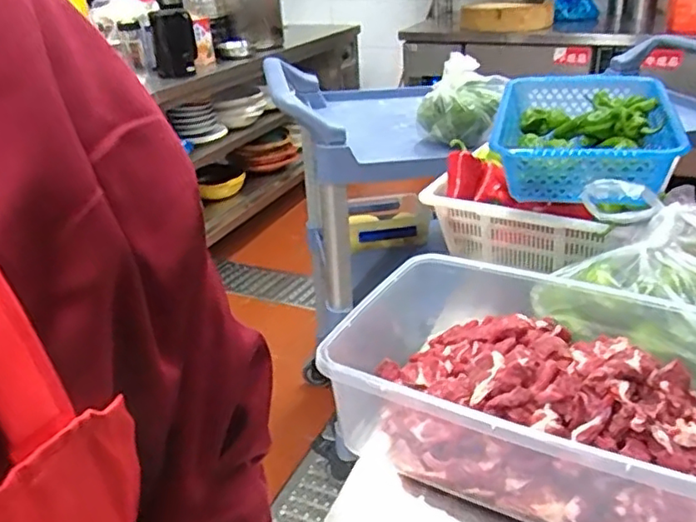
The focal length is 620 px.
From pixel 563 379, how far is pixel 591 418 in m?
0.038

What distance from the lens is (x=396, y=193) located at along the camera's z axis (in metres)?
1.617

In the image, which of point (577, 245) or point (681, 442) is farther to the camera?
point (577, 245)

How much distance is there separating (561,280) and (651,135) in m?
0.269

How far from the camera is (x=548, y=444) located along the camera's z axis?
418 mm

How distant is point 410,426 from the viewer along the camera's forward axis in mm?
549

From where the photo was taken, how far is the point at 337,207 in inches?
45.56

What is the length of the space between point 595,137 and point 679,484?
1.734 feet

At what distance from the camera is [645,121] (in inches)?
30.28

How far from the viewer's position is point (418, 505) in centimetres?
51.9

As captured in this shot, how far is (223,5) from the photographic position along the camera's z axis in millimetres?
2573

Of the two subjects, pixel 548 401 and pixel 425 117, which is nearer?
pixel 548 401

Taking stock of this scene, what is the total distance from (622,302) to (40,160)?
54.6cm

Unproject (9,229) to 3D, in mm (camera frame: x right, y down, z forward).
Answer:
(-92, -9, 173)

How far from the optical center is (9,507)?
0.150 m

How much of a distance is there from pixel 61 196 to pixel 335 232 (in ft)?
3.267

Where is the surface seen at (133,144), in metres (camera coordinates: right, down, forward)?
(-0.077, -0.042, 0.228)

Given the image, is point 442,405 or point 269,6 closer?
point 442,405

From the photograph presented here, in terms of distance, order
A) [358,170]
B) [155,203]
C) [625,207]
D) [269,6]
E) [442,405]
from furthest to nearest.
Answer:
[269,6] → [358,170] → [625,207] → [442,405] → [155,203]

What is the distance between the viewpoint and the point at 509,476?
489mm

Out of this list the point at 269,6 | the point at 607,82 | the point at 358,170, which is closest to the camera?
the point at 607,82

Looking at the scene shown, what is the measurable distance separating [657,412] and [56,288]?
0.492m

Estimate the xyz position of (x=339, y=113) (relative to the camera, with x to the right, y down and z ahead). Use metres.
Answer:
(-0.020, -0.354, 1.500)
